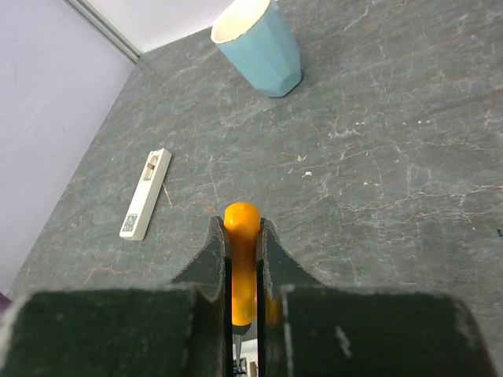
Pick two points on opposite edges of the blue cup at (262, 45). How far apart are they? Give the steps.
Physical size ~ 7.6 cm
Edge pixels: (236, 68), (287, 24)
Apparent size = sqrt((287 - 236)**2 + (68 - 24)**2) = 67 px
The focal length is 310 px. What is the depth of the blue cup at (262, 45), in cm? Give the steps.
Distance from the camera = focal length * physical size / apparent size = 310 * 7.6 / 67 = 35.2 cm
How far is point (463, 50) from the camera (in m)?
0.30
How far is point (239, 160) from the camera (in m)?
0.41
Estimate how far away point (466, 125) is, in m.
0.26
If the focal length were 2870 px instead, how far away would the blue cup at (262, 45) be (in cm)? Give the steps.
Distance from the camera = focal length * physical size / apparent size = 2870 * 7.6 / 67 = 325.6 cm
